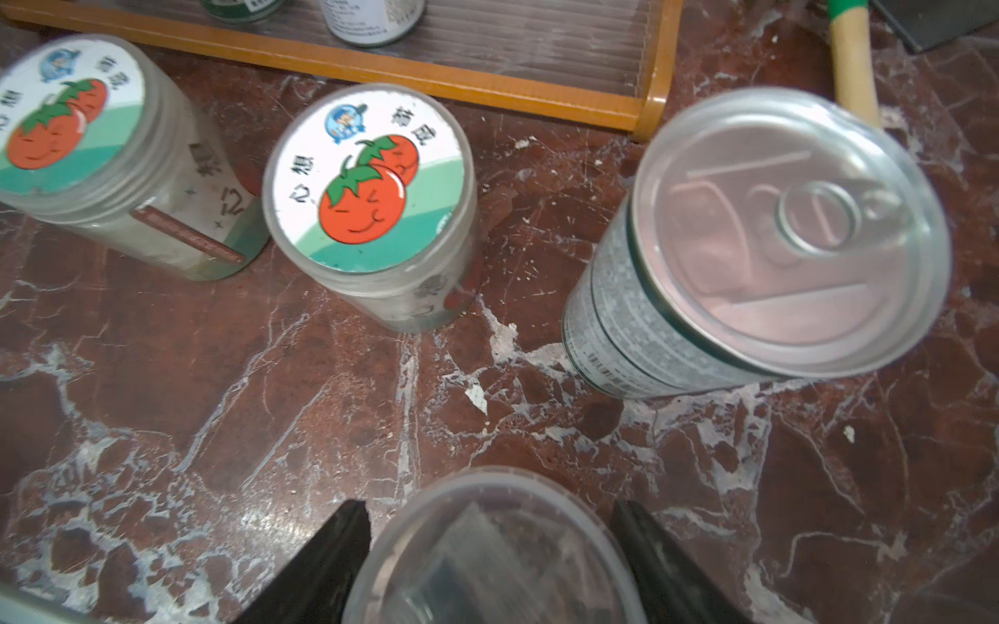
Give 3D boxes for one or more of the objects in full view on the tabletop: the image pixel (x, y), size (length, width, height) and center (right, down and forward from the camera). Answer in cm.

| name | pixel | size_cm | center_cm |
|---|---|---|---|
| silver tin can | [764, 233] | [7.6, 7.4, 12.0] | [7.3, -0.4, 14.9] |

